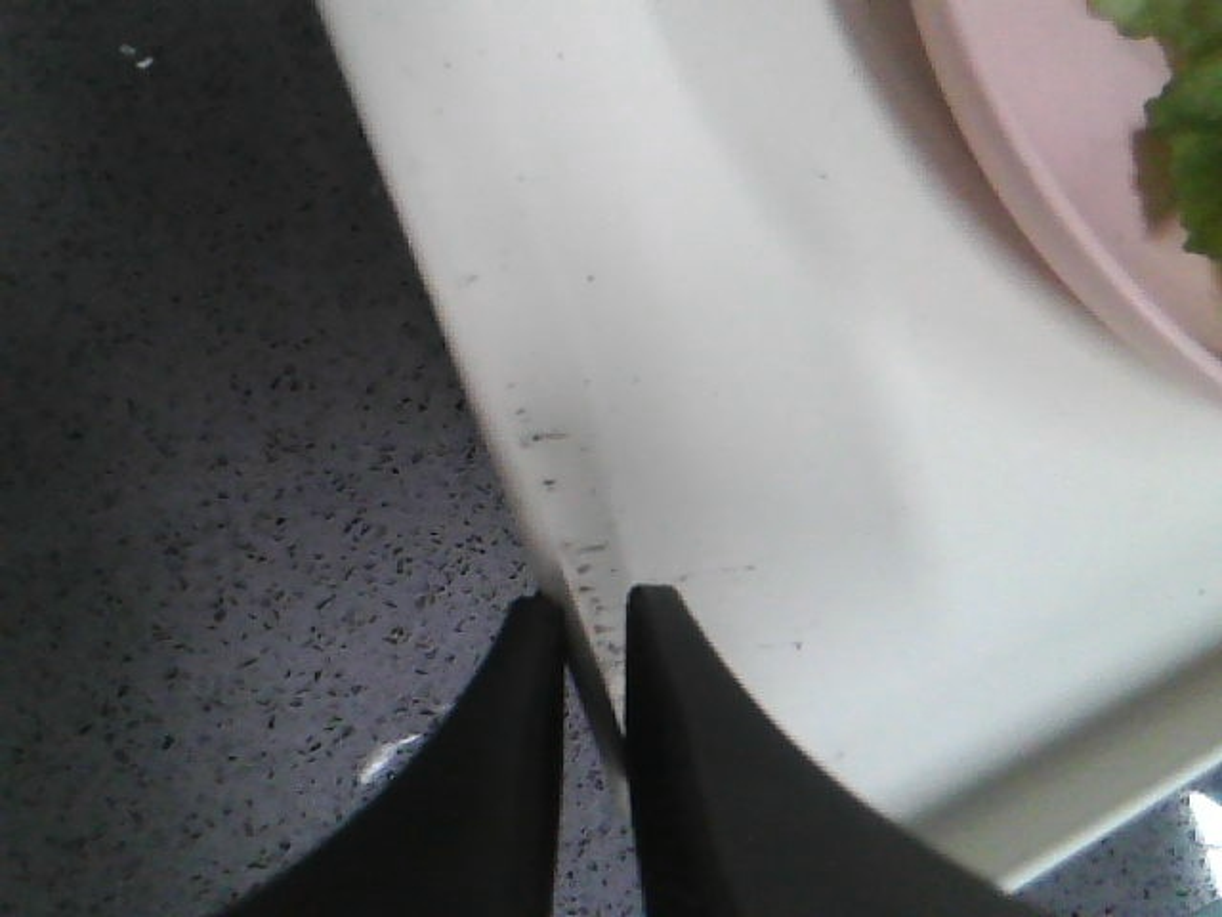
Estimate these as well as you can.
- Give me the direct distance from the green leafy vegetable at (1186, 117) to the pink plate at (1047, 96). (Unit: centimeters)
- approximately 2.7 cm
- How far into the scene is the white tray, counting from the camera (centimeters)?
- approximately 16.3 cm
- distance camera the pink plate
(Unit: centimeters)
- approximately 17.2 cm
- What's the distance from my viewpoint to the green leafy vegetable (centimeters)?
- approximately 17.4 cm
